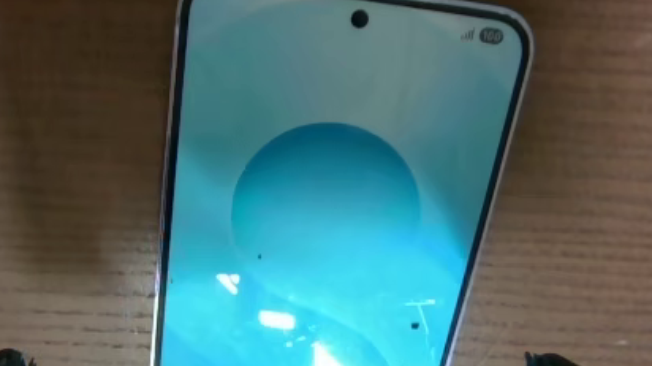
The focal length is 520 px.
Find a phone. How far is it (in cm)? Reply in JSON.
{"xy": [350, 83], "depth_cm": 10.2}
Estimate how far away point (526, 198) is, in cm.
11.7
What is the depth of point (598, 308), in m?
0.125
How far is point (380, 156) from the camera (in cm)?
10.5
